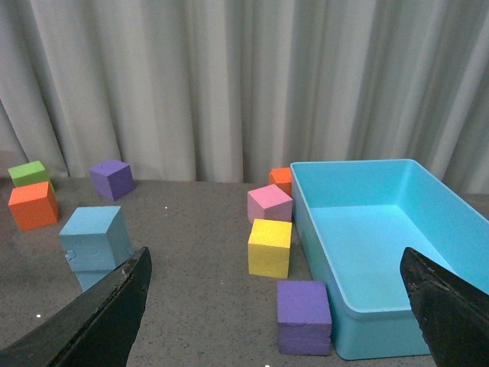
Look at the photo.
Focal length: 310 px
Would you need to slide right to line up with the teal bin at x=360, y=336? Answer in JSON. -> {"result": true}
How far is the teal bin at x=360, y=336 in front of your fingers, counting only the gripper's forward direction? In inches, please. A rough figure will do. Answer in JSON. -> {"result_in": 5}
